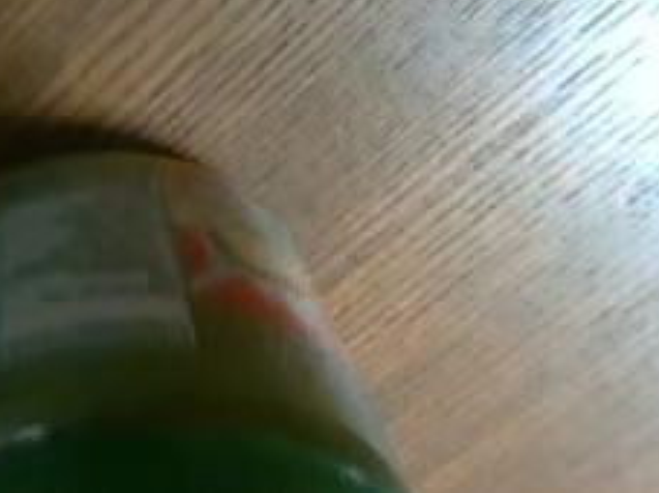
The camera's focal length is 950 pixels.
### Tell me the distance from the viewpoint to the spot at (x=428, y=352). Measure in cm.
16.8 cm

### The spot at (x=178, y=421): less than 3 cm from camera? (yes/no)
no

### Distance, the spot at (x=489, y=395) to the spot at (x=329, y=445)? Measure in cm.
9.3 cm

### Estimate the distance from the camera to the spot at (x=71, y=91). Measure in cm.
12.7 cm

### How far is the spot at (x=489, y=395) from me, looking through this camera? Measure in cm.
17.7 cm

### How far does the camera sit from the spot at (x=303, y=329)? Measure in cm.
10.9 cm

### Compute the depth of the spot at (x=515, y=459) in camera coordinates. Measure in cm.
18.8 cm

